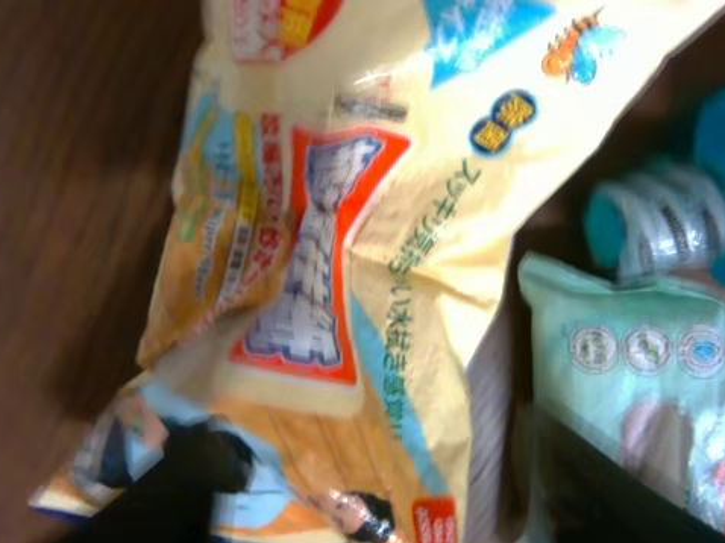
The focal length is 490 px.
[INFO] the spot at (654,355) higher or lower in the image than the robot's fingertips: Higher.
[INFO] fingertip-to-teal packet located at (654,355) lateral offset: Right by 9.0 cm.
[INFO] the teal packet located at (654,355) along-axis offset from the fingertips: 5.5 cm.
